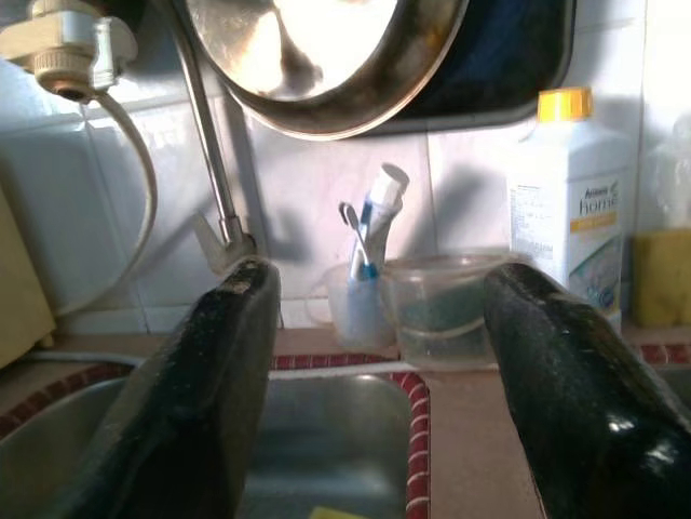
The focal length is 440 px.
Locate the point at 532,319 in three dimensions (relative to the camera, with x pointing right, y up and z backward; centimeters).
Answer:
(3.3, -1.2, -7.7)

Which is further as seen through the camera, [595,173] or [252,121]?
[252,121]

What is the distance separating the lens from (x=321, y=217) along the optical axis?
0.483 meters

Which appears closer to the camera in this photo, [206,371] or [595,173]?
[206,371]

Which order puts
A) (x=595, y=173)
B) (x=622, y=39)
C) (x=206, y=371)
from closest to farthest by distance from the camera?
(x=206, y=371) < (x=595, y=173) < (x=622, y=39)

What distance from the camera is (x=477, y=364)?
1.238 feet

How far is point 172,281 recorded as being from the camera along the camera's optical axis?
1.773ft

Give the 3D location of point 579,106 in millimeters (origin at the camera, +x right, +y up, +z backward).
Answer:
(183, 114, -341)

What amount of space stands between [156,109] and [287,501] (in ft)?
1.470

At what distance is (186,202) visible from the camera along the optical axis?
1.655 ft

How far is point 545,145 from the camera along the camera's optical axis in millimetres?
343

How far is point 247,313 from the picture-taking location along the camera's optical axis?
7.4cm

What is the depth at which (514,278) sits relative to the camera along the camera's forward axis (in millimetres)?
91

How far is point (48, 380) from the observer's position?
48.7cm

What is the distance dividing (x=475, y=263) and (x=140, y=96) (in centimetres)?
39.6

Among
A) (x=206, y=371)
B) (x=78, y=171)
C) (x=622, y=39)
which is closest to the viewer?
(x=206, y=371)

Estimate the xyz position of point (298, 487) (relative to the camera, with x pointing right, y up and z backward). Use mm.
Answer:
(-52, -254, -468)

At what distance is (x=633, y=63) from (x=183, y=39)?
413mm

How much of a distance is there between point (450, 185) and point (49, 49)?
34.5cm

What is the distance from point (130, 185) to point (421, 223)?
0.342 meters

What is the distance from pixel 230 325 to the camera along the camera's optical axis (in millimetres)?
68

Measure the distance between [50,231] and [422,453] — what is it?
523 mm

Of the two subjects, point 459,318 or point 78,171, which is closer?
point 459,318
